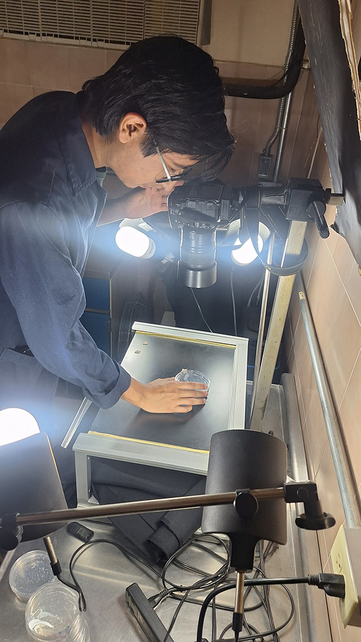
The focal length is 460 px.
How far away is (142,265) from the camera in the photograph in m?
2.55

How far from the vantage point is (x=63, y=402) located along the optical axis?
1.55m

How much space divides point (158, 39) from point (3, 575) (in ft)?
3.79

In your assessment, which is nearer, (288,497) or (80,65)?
(288,497)

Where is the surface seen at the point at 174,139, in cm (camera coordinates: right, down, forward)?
(-1, -36, 91)

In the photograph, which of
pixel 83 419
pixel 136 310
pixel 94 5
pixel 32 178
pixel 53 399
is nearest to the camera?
pixel 32 178

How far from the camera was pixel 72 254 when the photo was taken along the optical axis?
100 cm

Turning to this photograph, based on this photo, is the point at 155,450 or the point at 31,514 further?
the point at 155,450

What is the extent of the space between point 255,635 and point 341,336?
0.66 m

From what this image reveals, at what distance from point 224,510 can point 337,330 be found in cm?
77

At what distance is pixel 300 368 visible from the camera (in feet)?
5.09

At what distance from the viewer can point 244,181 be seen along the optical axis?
223 centimetres

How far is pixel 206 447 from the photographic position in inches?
39.9

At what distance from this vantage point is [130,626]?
2.96ft

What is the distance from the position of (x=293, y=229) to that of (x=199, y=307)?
3.93ft

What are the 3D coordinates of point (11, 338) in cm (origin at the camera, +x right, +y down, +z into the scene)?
(-41, 4, 112)

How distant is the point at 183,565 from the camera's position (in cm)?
100

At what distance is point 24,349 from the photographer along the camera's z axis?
116cm

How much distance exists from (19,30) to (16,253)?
63.8 inches

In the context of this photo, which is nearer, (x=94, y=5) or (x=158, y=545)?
(x=158, y=545)

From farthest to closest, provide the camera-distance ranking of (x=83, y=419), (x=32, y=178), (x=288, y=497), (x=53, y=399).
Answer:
1. (x=53, y=399)
2. (x=83, y=419)
3. (x=32, y=178)
4. (x=288, y=497)

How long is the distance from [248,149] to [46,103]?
4.40 feet

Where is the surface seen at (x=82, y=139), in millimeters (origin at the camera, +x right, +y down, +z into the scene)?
(-209, -386, 972)
